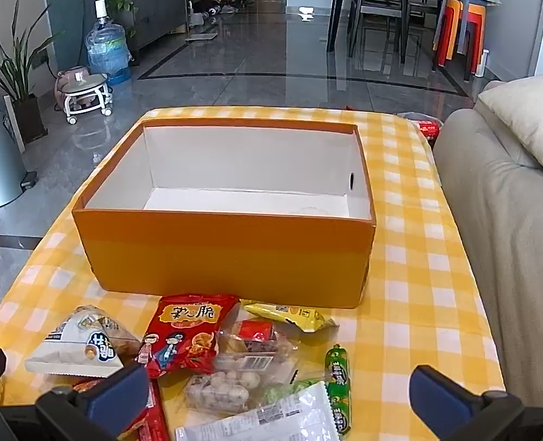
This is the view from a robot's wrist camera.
distance from camera to the point at (497, 181) ... 70.8 centimetres.
Distance (the point at (200, 31), the point at (69, 29)) ... 158.8 centimetres.
depth margin the point at (69, 29) over the point at (0, 435) ... 219.8 centimetres.
z offset the point at (214, 70) from the point at (143, 240) ... 212.6 centimetres.
the point at (529, 292) distance from viewpoint ... 51.4 centimetres.
depth of the point at (200, 31) ... 360.2 centimetres.
